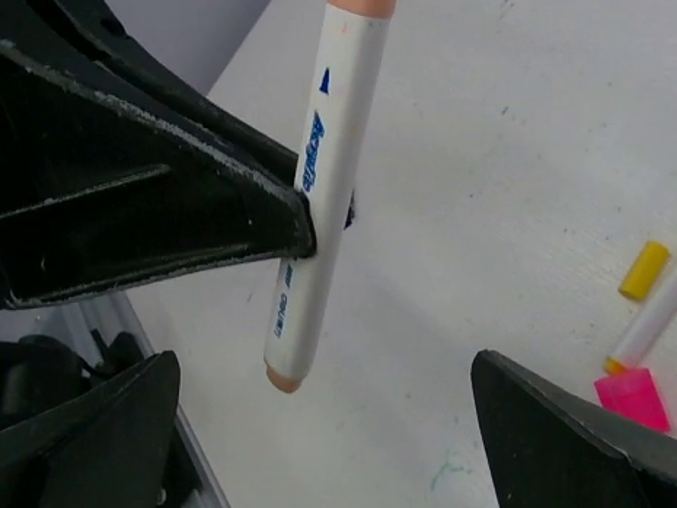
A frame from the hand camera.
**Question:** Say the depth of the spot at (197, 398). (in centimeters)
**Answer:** Close to 49.1 cm.

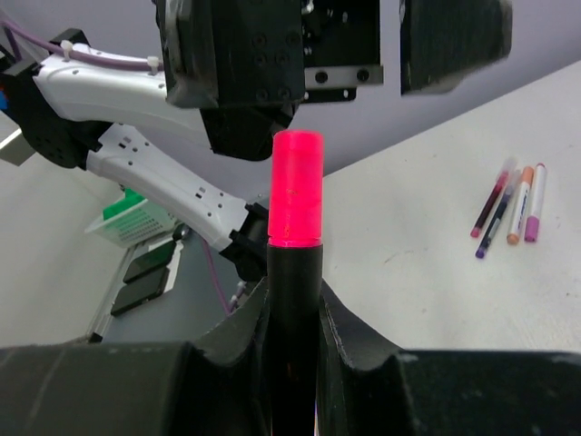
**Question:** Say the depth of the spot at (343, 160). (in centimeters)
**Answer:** Close to 74.8 cm.

